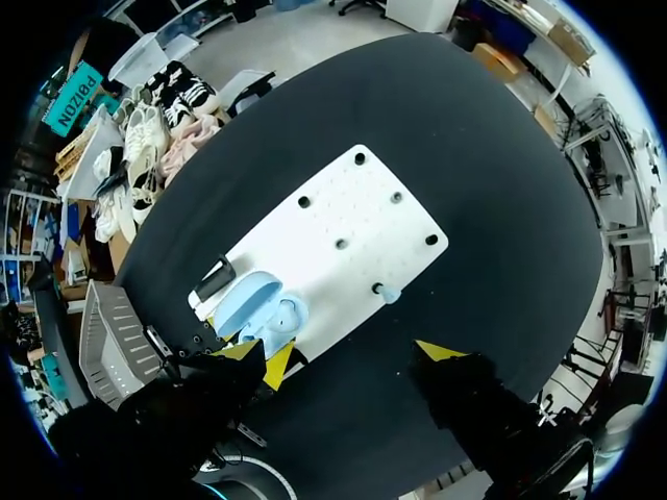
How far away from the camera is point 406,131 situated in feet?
0.789

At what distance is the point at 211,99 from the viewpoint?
464 millimetres

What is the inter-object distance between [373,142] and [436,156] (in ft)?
0.271

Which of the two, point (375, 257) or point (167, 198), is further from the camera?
point (167, 198)

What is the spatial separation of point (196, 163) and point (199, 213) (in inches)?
3.30

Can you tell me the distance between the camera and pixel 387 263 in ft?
0.758

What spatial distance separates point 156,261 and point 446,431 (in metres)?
0.519

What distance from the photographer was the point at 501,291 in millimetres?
234

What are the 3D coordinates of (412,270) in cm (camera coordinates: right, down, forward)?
(8.1, 1.0, 23.0)

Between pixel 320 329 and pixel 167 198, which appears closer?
pixel 320 329

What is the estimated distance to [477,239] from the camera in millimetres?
236

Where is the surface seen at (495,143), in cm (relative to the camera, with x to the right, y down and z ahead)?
(24.0, -18.1, 23.6)

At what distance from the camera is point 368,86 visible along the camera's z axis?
0.244 metres

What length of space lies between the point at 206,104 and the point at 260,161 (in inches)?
20.58

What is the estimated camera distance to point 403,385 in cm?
23.8

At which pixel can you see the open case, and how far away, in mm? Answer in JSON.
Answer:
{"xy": [273, 316], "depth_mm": 114}

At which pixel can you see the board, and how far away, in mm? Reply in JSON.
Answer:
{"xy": [344, 208], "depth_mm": 234}

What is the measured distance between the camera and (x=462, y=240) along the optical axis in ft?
0.776

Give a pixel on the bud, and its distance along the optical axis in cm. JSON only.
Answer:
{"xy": [387, 294], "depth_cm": 19.8}
